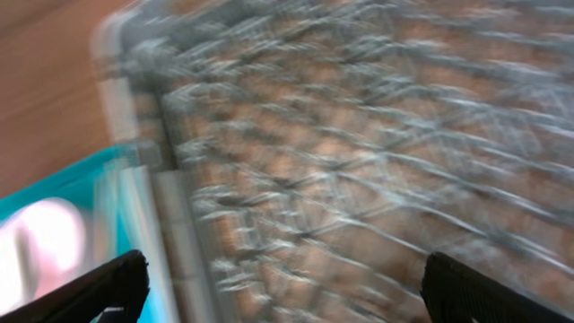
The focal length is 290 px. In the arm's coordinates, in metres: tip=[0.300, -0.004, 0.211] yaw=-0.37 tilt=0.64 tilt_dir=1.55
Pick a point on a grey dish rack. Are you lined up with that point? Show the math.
Grey dish rack: pixel (347, 128)
Going straight down, the gripper lands at: (336, 228)
Offset right in the picture ≈ 0.014 m
Offset up in the picture ≈ 0.104 m
Picture right, in the arm's axes = (cos(yaw), sin(yaw)) = (cos(-0.37), sin(-0.37)) = (0.932, -0.362)
Picture up, in the arm's axes = (-sin(yaw), cos(yaw)) = (0.362, 0.932)
Move = offset right · picture right + offset up · picture up = 0.014 · (0.932, -0.362) + 0.104 · (0.362, 0.932) = (0.051, 0.092) m
Target = tip + move = (0.300, -0.004) + (0.051, 0.092) = (0.351, 0.088) m
Length of the move = √(0.051² + 0.092²) = 0.105 m
Lined up (within 0.02 m)? 0.105 ≥ 0.02, so no
